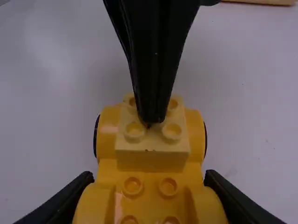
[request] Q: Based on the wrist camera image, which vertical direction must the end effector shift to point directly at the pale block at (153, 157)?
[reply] Camera frame says up.
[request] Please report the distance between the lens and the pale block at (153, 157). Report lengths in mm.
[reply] 76 millimetres from the camera.
